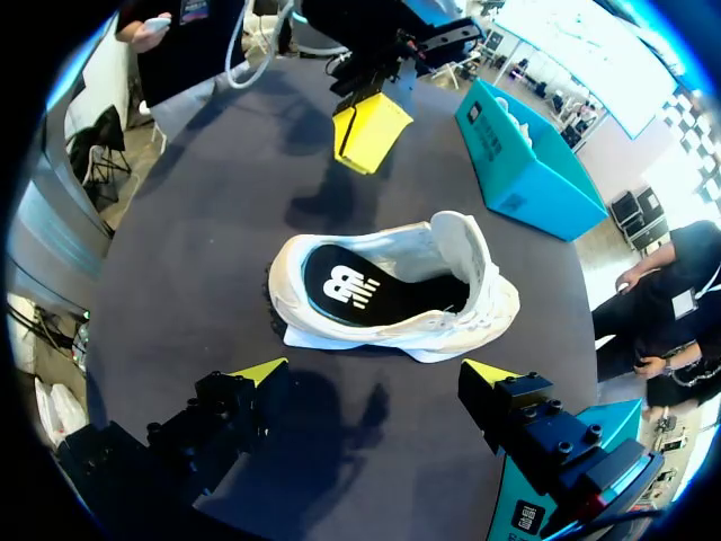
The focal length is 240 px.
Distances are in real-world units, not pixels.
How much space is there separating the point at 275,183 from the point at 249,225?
7.9 centimetres

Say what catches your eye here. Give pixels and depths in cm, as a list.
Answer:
- black insole (344, 281): 18.9 cm

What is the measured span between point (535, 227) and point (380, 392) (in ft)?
1.474

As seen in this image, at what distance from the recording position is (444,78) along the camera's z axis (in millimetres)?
2672

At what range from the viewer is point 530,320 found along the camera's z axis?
1.069 ft

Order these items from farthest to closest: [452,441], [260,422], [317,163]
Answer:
1. [317,163]
2. [452,441]
3. [260,422]

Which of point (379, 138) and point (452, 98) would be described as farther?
point (452, 98)

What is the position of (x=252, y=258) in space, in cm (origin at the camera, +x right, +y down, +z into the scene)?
(-14.7, -2.2, 25.5)

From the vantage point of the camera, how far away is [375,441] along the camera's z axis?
0.214m

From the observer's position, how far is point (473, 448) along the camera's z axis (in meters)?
0.231

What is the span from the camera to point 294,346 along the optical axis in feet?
0.763

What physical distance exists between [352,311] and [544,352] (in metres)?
0.342

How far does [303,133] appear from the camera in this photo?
355 mm

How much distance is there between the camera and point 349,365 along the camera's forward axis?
0.240 metres

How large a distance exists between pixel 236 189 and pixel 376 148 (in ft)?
0.889

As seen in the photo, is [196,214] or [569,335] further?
[569,335]

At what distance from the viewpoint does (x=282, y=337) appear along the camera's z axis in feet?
0.764

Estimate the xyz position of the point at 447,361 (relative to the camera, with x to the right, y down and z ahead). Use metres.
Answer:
(0.087, 0.103, 0.268)
